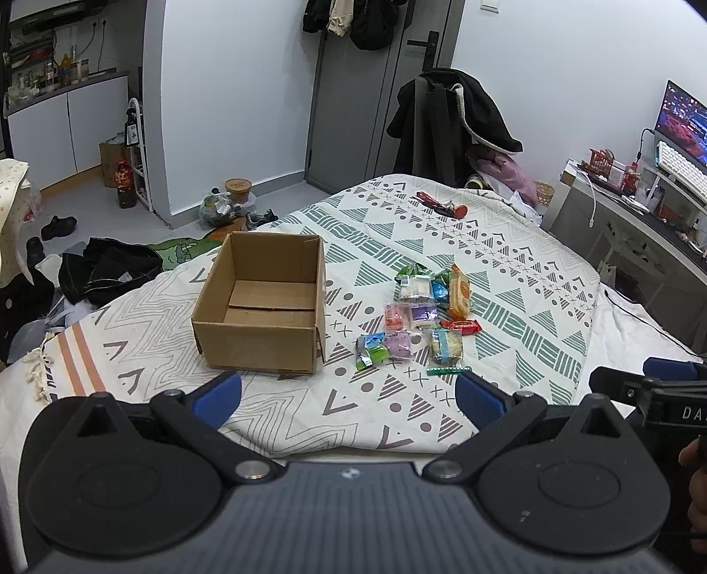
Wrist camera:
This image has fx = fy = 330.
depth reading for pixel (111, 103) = 63.5 inches
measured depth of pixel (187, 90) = 43.5 inches
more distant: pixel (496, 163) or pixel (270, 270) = pixel (496, 163)
